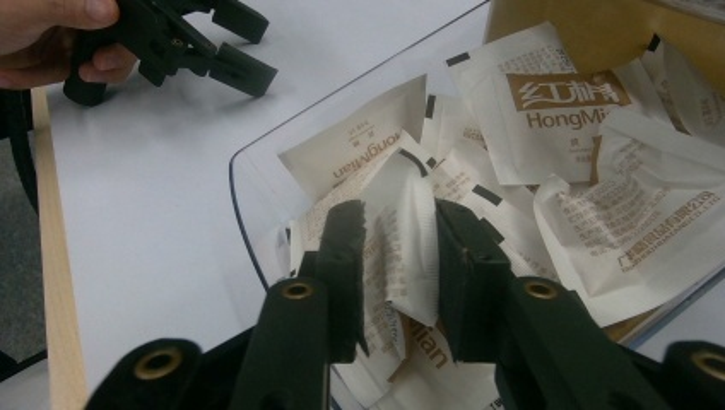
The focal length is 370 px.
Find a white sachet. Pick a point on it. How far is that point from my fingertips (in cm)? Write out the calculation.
Where the fingertips would meet: pixel (391, 226), depth ~ 11.2 cm
White sachet: pixel (633, 231), depth ~ 10.1 cm
Forward = object depth - fingertip depth = 10.1 - 11.2 = -1.1 cm
Right of the fingertips ~ 6.6 cm
Down from the fingertips ~ 0.1 cm
Straight-line distance = sqrt(forward**2 + right**2 + down**2) = sqrt((-1.1)**2 + 6.6**2 + 0.1**2) = 6.7 cm
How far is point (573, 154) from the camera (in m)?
0.123
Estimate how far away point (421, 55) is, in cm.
14.7
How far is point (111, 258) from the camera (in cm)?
18.5
